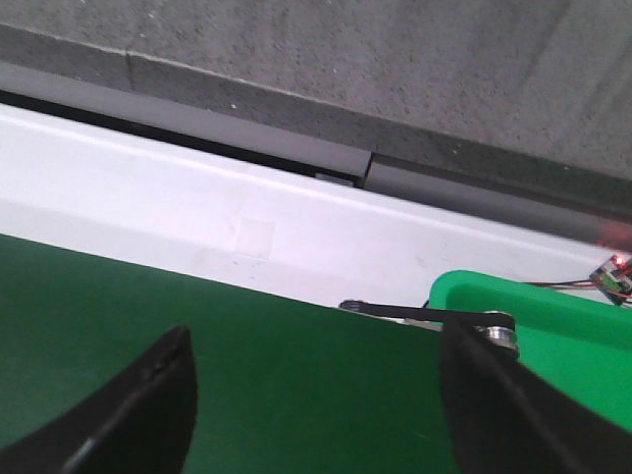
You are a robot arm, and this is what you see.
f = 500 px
The actual distance between the point at 617,77 and the point at 7,393 is close to 60.8 cm.
Relative to the camera, the point at 303,432 sits at a depth of 27.9 cm.
Going straight from the point at 209,271 to the point at 303,432 covers 16.5 cm.
As the crow flies, the point at 448,464 to the point at 522,18 is 50.8 cm.
The point at 399,112 appears at a camera distance of 42.8 cm.
The camera is separated from the point at 7,393 by 26.4 cm.
